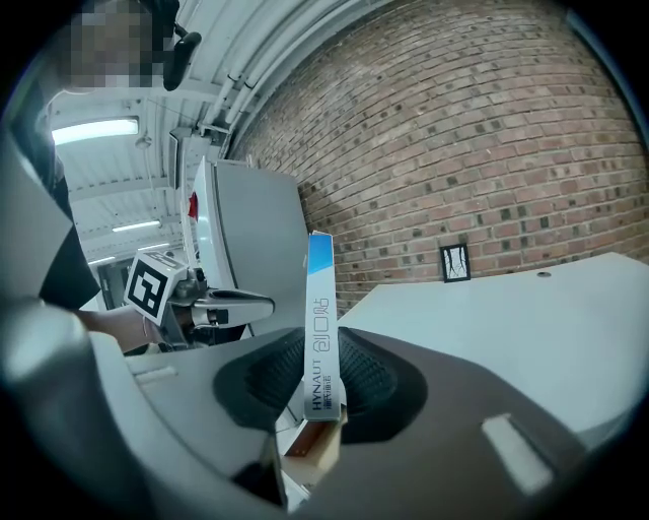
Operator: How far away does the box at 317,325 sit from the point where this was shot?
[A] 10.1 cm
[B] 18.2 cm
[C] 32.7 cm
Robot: A
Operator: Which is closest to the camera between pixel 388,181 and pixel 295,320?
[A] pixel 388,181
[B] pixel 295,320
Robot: A
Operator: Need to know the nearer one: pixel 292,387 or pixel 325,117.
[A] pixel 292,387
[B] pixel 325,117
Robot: A
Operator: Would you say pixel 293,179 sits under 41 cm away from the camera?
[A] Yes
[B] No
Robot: B
